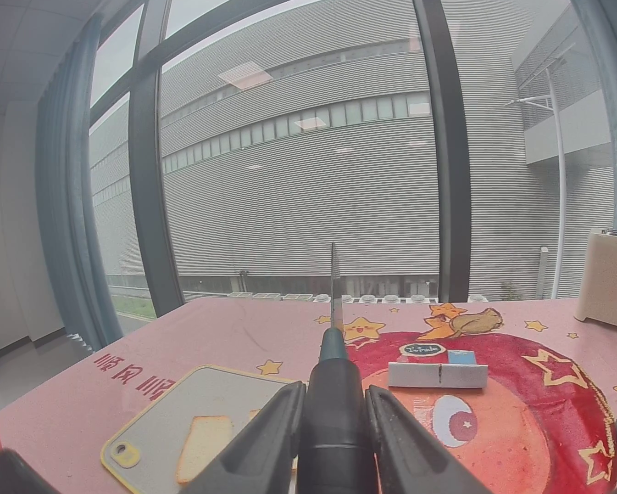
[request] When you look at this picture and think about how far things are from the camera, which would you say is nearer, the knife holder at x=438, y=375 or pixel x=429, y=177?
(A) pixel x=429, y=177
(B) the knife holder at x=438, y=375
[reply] B
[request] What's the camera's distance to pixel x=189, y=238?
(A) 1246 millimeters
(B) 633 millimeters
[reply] A
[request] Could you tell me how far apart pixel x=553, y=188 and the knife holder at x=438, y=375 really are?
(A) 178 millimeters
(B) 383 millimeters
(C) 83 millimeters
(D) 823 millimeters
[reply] D
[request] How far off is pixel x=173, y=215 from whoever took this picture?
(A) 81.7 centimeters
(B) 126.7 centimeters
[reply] B
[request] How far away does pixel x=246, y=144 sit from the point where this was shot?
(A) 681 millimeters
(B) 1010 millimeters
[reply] B
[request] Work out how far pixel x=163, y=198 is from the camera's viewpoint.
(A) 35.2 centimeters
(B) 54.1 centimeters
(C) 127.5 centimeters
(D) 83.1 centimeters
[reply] C
